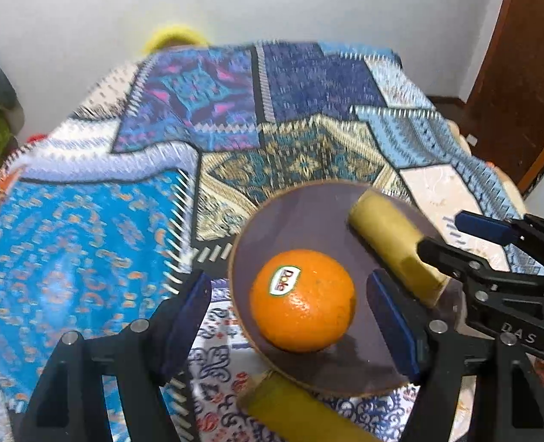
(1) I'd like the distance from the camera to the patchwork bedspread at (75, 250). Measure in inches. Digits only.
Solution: 7.4
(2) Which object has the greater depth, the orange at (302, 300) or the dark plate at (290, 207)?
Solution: dark plate
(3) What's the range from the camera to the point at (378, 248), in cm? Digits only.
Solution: 20.5
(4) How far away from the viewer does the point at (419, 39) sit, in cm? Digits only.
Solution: 113.0
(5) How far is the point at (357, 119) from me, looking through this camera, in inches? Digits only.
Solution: 13.7
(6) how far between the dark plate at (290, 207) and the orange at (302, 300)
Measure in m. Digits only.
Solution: 0.109
